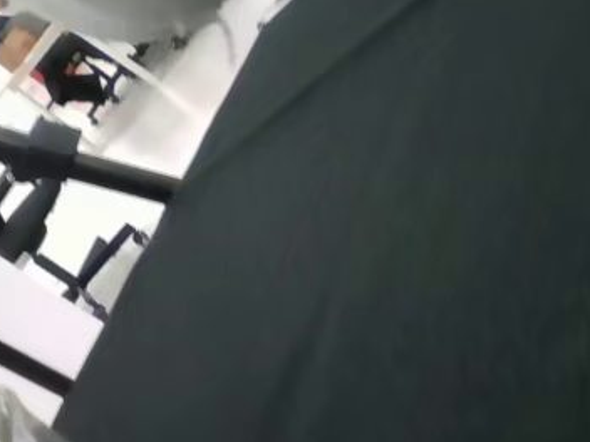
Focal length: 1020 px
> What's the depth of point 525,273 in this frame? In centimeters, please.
25.1
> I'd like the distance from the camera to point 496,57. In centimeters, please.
33.9
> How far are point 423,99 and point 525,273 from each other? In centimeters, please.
13.3
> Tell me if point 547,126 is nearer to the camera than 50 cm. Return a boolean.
true
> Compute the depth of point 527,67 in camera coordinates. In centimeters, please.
31.7
